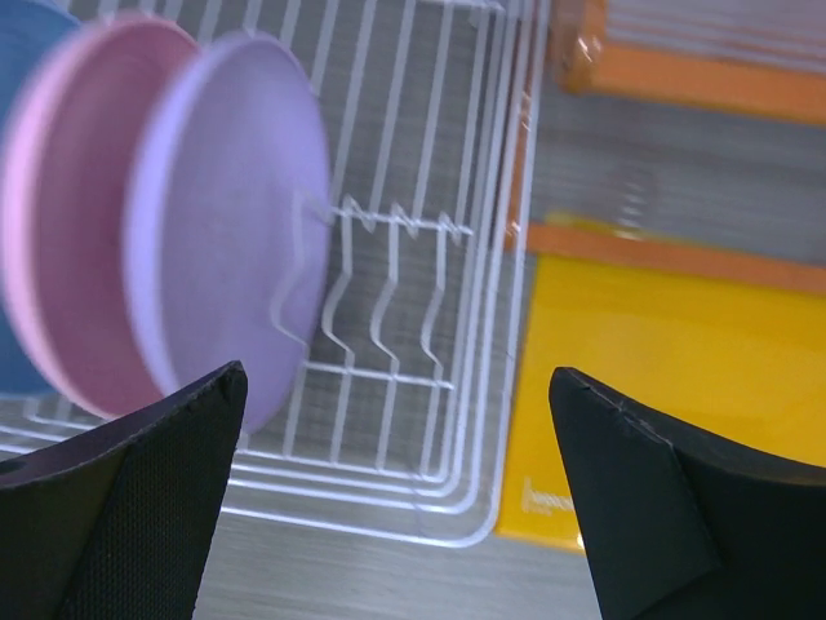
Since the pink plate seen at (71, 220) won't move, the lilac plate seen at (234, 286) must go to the left in the image to meet it.
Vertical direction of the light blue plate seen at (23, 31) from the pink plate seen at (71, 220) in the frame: up
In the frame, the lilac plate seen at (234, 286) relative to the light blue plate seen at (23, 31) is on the right.
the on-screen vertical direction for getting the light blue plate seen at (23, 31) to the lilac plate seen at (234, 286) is down
